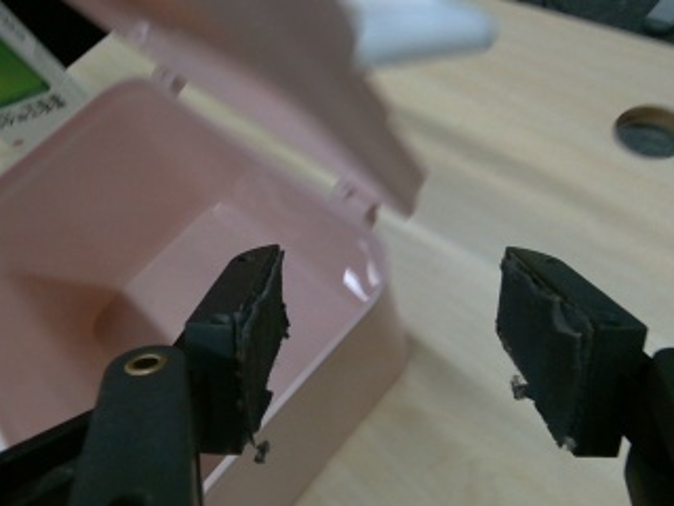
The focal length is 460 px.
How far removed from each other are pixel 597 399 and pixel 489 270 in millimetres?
230

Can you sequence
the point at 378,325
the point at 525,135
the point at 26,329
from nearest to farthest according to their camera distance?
the point at 378,325 → the point at 26,329 → the point at 525,135

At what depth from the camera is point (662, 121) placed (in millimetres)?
325

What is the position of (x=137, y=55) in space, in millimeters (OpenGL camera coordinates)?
(-219, 217, -507)

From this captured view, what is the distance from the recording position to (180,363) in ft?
0.23

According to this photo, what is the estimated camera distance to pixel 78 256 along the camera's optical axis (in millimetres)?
314

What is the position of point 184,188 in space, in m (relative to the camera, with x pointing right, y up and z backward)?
(-0.114, 0.048, -0.345)

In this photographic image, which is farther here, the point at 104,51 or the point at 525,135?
the point at 104,51

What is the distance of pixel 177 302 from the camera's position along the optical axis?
1.113ft

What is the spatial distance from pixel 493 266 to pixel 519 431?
0.10 meters

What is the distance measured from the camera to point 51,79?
418 millimetres

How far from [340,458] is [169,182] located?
221 millimetres

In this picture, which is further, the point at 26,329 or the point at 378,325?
the point at 26,329

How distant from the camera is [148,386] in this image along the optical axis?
6.4cm

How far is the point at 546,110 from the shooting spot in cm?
34.2

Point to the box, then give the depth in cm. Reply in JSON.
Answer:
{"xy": [95, 275], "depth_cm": 33.2}

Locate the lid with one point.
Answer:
(327, 95)

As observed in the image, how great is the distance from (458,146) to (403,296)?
0.419 ft

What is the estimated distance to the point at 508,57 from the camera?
376 millimetres
